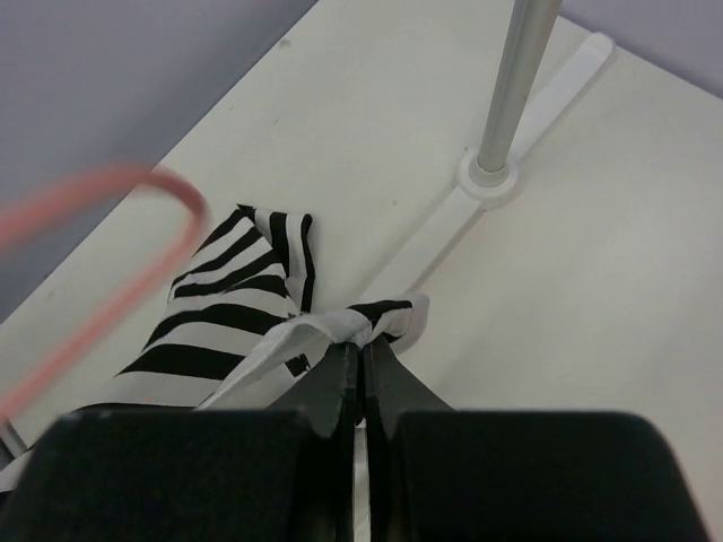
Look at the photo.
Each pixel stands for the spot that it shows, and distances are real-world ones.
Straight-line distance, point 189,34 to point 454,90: 0.294m.
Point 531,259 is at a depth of 0.406m.
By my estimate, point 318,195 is 0.458m from the camera.
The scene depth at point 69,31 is 0.391m.
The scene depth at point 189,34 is 0.477m.
